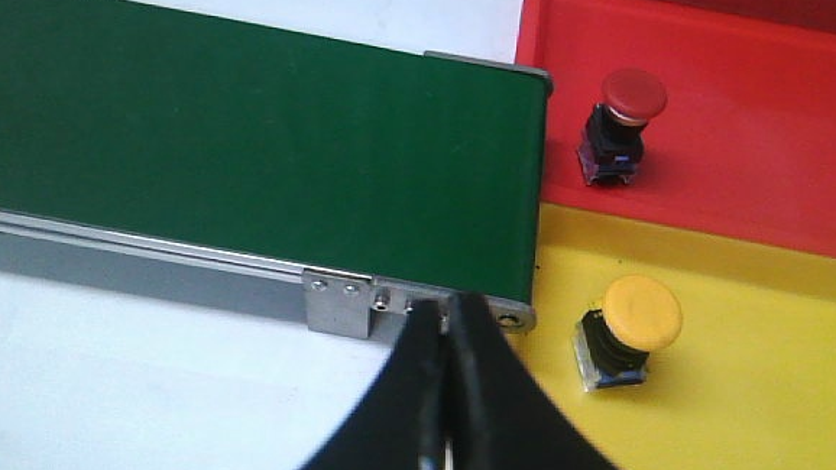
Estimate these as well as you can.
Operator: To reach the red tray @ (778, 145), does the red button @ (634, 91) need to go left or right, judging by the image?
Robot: right
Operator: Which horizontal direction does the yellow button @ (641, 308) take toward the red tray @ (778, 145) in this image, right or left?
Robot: right
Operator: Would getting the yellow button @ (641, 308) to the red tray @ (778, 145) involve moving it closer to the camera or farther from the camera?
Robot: farther
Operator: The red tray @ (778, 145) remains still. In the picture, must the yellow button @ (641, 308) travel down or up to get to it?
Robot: up
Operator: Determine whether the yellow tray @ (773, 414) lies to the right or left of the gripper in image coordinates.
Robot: right
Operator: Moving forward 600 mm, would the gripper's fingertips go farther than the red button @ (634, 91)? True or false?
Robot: true
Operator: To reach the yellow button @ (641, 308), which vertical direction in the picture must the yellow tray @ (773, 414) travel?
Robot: up
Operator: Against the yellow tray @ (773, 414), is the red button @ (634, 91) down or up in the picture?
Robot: up
